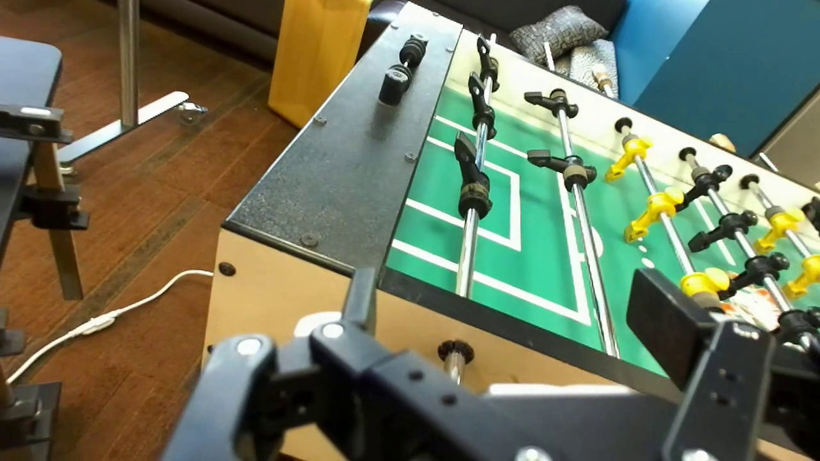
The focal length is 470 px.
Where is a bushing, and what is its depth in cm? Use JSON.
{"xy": [456, 347], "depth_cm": 36.4}
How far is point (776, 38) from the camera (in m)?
1.864
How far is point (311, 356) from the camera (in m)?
0.111
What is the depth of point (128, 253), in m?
1.483
